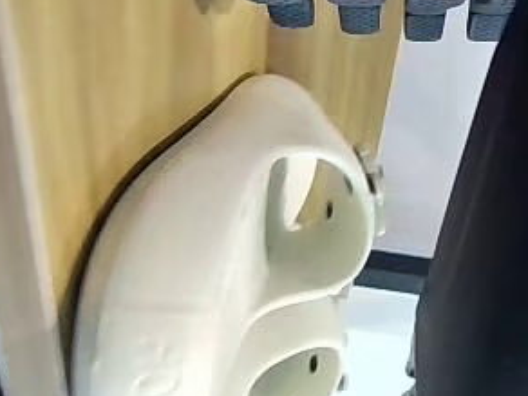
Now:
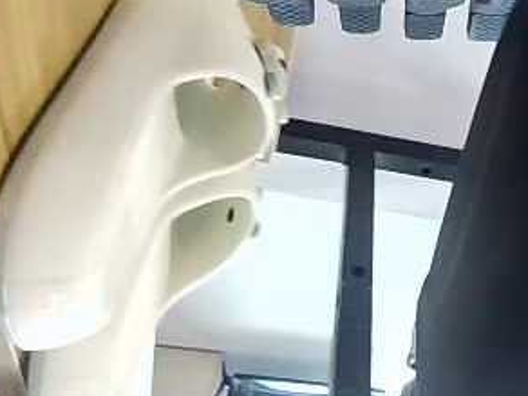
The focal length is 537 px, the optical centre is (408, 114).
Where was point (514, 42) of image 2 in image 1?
on the gripper
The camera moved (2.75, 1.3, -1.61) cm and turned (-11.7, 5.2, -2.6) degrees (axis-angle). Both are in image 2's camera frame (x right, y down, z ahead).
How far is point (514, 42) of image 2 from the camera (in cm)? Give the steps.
In image 1: it moves with the camera, so can't triangulate
Depth by eye ≈ 5.5 cm
